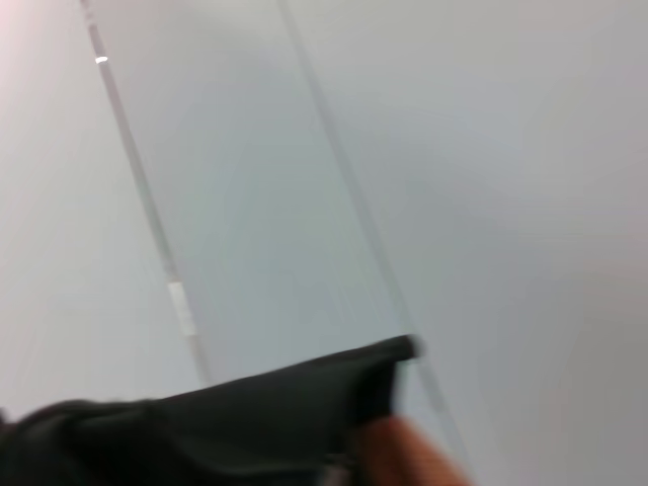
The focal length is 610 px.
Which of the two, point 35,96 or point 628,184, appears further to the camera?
point 35,96

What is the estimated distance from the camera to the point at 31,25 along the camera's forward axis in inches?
27.28

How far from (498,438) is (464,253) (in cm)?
15.0

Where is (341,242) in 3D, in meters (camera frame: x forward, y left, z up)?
(0.555, -0.010, 0.002)

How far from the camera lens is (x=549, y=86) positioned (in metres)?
0.509

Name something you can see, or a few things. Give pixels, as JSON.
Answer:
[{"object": "bag", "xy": [223, 416]}]

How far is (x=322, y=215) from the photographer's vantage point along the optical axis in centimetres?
56.6

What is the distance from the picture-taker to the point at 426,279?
1.720 feet

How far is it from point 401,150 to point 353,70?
9.5 cm

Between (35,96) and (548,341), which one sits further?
(35,96)

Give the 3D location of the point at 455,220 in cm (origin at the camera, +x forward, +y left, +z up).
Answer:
(52.5, -10.6, 2.1)

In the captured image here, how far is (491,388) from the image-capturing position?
1.611 feet

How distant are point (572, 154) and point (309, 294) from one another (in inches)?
9.86

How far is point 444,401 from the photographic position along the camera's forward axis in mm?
501

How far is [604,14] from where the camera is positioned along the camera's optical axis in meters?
0.492

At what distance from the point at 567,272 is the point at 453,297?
0.091 metres

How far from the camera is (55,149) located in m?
0.651
